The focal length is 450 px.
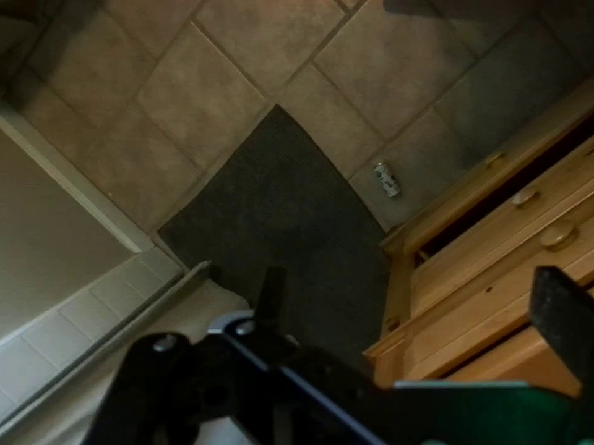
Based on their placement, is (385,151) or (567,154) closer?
(567,154)

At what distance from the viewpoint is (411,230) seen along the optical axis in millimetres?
1228

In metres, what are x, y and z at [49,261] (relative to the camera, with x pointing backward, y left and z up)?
(-1.285, 0.672, -0.107)

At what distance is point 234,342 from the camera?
11.1 centimetres

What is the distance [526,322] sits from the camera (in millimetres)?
511

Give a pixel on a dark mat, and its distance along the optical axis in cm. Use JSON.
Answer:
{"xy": [299, 210], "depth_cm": 145.8}

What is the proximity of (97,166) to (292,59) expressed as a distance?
790 millimetres

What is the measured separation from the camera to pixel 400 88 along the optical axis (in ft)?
4.159

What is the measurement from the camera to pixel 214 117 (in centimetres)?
144.6

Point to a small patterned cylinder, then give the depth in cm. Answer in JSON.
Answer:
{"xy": [387, 180], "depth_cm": 133.9}

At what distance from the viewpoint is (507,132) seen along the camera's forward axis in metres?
1.221

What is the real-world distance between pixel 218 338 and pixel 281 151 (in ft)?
4.337

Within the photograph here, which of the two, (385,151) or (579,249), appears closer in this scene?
(579,249)

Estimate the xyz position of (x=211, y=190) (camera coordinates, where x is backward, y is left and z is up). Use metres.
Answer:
(-1.523, 0.281, 0.107)

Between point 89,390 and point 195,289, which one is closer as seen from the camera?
point 89,390

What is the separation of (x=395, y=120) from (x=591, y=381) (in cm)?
127.8

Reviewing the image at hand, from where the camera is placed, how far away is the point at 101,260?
1.419 meters

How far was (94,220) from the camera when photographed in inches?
60.39

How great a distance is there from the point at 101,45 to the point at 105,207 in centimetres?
52.3
